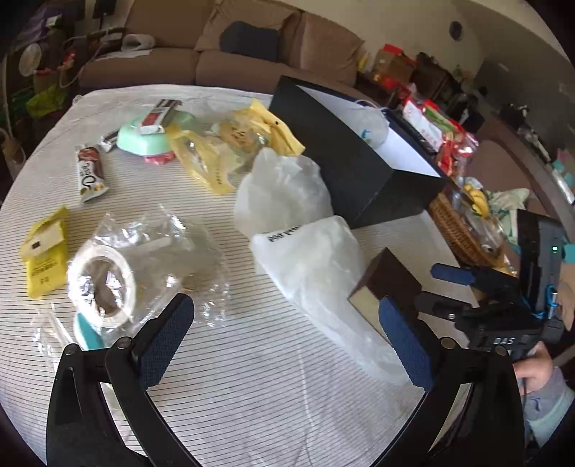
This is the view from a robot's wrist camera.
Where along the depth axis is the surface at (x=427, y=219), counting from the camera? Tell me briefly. 44.9 centimeters from the camera.
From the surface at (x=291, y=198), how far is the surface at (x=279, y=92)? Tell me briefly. Straight line: 27.4 centimeters.
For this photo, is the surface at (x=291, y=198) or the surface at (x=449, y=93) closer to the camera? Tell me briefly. the surface at (x=291, y=198)
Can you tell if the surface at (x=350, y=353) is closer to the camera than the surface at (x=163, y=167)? Yes.
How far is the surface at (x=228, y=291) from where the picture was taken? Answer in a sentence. The depth is 19.7 centimeters.
